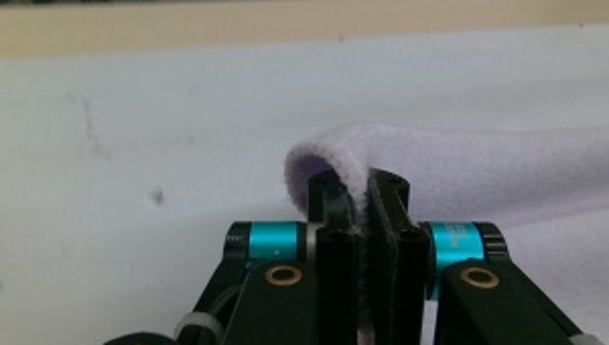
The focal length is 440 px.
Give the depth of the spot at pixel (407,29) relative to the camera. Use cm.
28.9
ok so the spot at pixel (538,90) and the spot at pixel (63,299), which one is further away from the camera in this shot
spot at pixel (538,90)
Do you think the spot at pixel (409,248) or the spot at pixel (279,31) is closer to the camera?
spot at pixel (409,248)
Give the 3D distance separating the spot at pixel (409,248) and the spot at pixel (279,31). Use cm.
21.4
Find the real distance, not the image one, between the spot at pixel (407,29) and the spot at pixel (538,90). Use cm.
9.0
